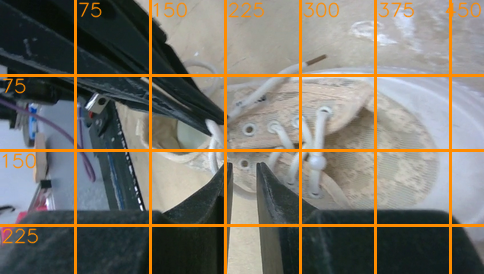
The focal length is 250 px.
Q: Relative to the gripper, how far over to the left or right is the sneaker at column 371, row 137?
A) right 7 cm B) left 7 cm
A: A)
